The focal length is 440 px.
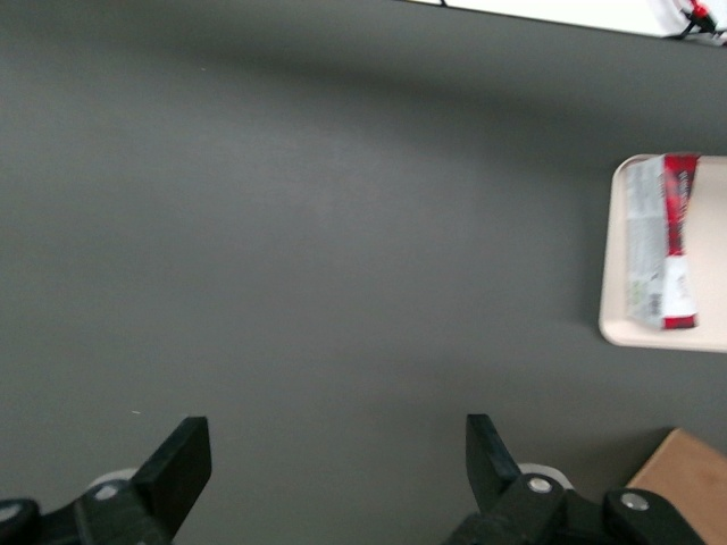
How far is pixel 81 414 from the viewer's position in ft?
2.377

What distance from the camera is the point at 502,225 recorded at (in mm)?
636

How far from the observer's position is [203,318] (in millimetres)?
690

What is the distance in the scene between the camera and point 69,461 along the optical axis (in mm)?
734

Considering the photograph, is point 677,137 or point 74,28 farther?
point 74,28

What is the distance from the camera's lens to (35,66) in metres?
0.677

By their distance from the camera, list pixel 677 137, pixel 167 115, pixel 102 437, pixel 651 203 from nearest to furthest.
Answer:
pixel 651 203, pixel 677 137, pixel 167 115, pixel 102 437

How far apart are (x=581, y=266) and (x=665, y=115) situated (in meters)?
0.233

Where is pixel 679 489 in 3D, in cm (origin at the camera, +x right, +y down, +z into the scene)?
(40.6, 27.5, 57.0)

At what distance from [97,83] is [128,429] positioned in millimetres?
550

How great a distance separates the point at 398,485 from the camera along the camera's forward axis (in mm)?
686

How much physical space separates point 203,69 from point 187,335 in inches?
15.98

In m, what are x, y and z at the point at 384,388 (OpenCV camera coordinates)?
(0.027, 0.169, 0.673)

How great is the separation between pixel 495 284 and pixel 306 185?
31.5cm

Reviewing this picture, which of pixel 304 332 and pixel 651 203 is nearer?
pixel 651 203

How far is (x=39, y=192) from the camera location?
696 millimetres

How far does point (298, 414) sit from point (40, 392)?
17.22 inches

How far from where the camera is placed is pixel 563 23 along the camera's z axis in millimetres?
603

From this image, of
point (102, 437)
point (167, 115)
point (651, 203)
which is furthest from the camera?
point (102, 437)

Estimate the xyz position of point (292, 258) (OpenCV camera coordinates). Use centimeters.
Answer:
(-11.3, -3.0, 66.8)

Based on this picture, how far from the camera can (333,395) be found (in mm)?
682

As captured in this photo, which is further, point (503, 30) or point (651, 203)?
point (503, 30)

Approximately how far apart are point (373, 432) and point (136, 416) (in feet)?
1.271
